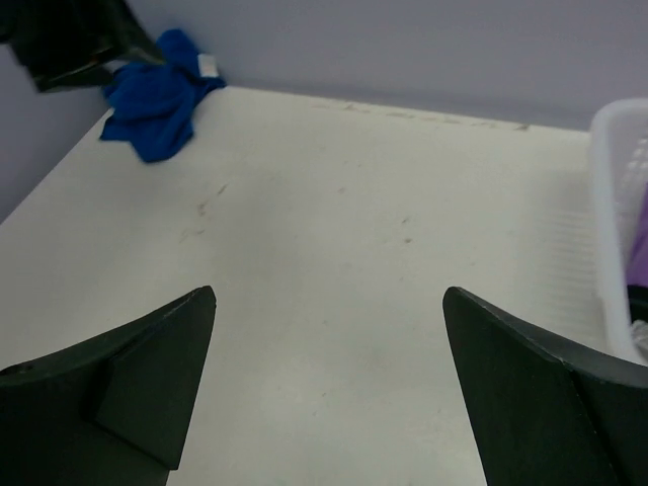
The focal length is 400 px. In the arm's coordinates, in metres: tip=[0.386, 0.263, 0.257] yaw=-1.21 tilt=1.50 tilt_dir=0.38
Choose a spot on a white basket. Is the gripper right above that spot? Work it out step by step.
White basket: pixel (620, 127)
Where the gripper would land: (383, 430)
Error right in the image ~ 0.233 m
Error up in the image ~ 0.218 m
Image right, in the arm's axes = (cos(yaw), sin(yaw)) = (cos(-1.21), sin(-1.21)) = (0.353, -0.936)
Image up, in the arm's axes = (-sin(yaw), cos(yaw)) = (0.936, 0.353)
Move = error right * image right + error up * image up = 0.233 * (0.353, -0.936) + 0.218 * (0.936, 0.353) = (0.286, -0.141) m
Target = tip + move = (0.386, 0.263) + (0.286, -0.141) = (0.672, 0.122) m
Distance to move = sqrt(0.286**2 + (-0.141)**2) = 0.319 m
Lined up (within 0.02 m)? 0.319 >= 0.02, so no
